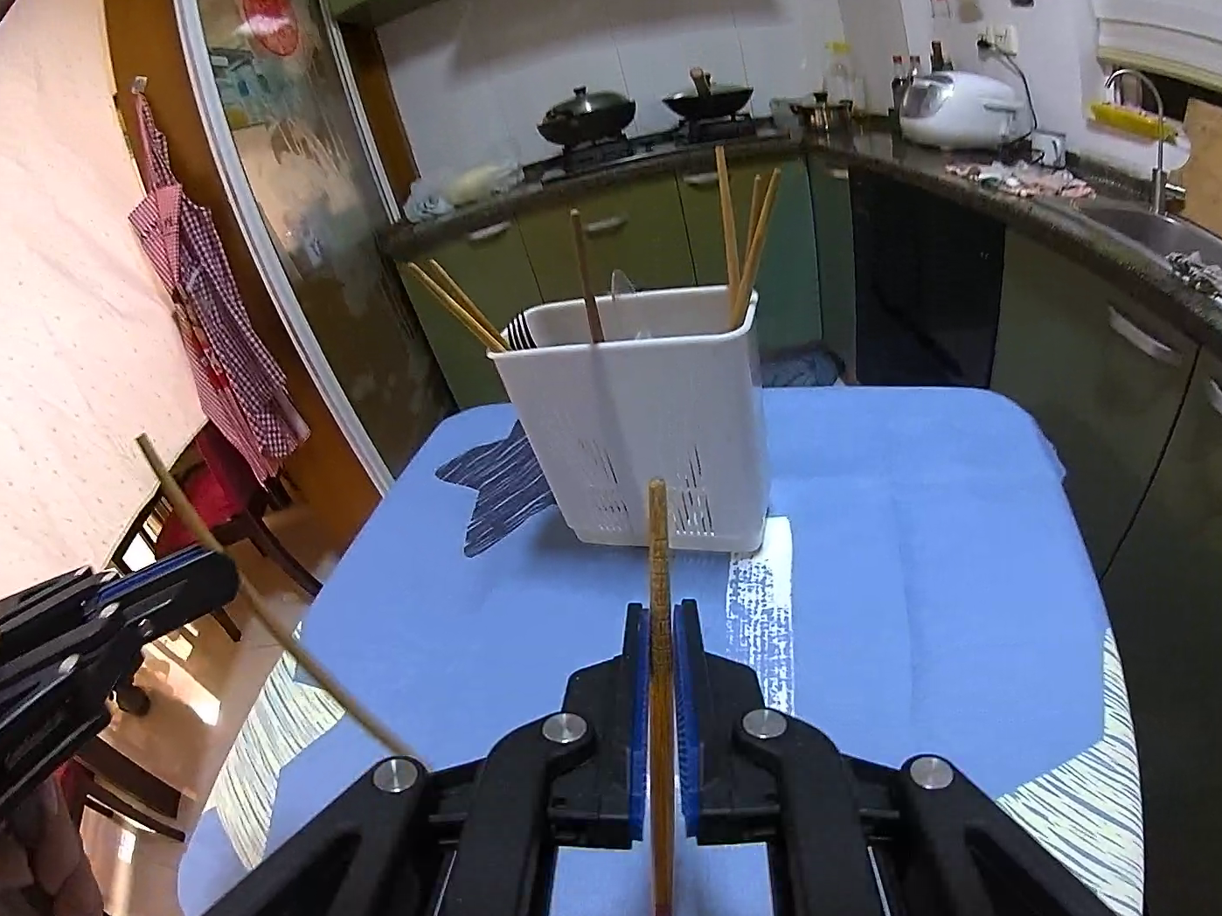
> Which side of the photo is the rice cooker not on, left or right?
Left.
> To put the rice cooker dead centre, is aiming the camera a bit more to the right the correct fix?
Yes.
